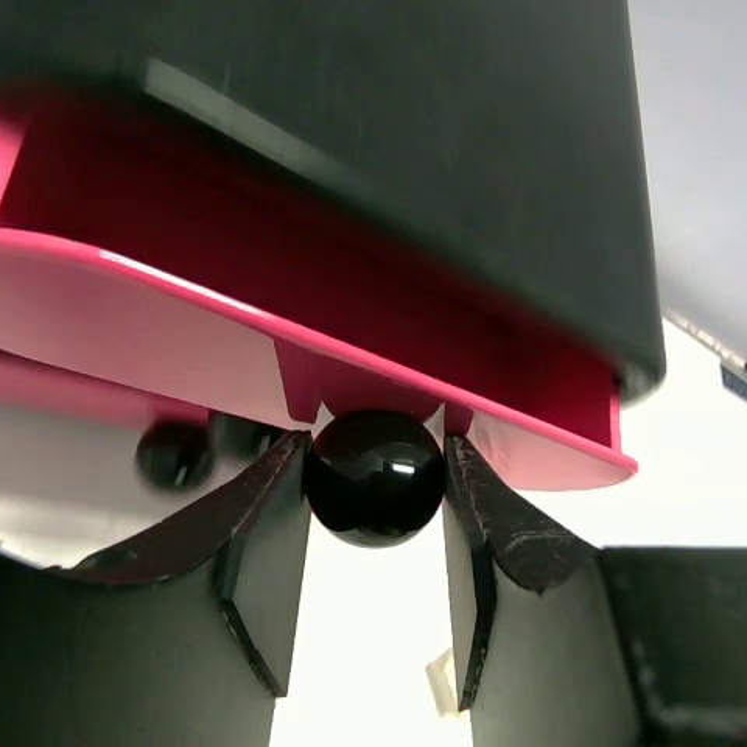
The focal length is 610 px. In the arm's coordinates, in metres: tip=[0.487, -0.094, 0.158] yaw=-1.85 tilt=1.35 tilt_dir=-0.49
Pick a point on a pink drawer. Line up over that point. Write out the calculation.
Pink drawer: pixel (147, 312)
Where the gripper would land: (377, 448)
Error right in the picture ≈ -0.065 m
Error up in the picture ≈ 0.006 m
Picture right, in the arm's axes = (cos(yaw), sin(yaw)) = (cos(-1.85), sin(-1.85)) = (-0.276, -0.961)
Picture up, in the arm's axes = (-sin(yaw), cos(yaw)) = (0.961, -0.276)
Move = error right × picture right + error up × picture up = -0.065 × (-0.276, -0.961) + 0.006 × (0.961, -0.276) = (0.024, 0.061) m
Target = tip + move = (0.487, -0.094) + (0.024, 0.061) = (0.511, -0.033) m
Distance to move = √(0.024² + 0.061²) = 0.066 m
Lined up before moving (within 0.02 m)? 0.066 ≥ 0.02, so no
